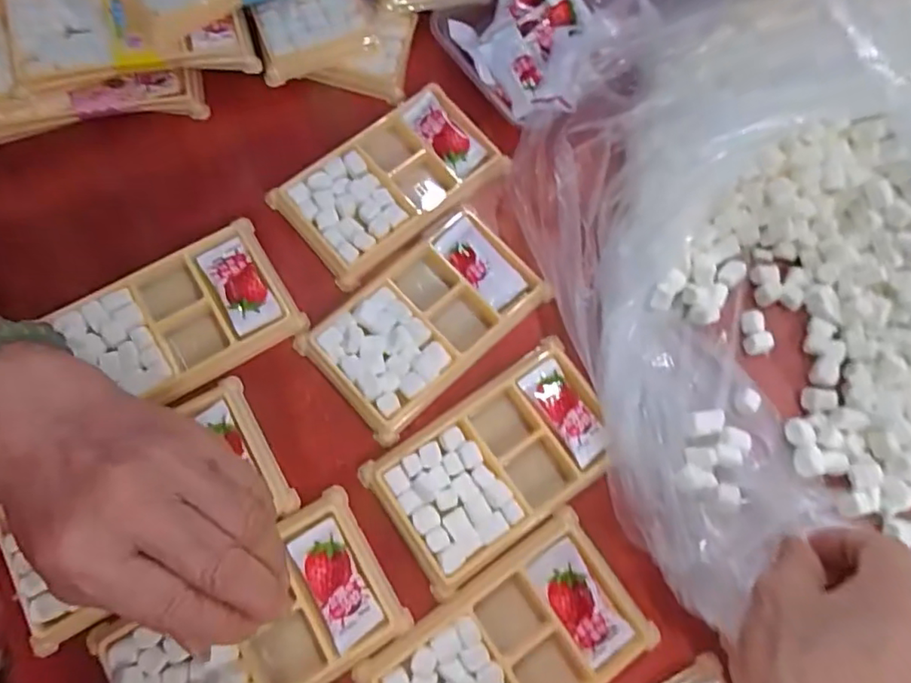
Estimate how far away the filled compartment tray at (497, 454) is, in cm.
32.5
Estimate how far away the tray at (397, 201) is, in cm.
36.9
